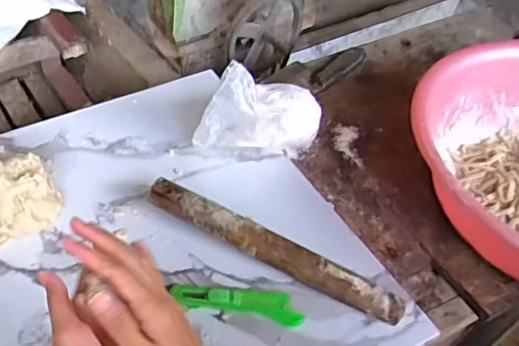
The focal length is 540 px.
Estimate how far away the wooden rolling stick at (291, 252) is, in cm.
60.5
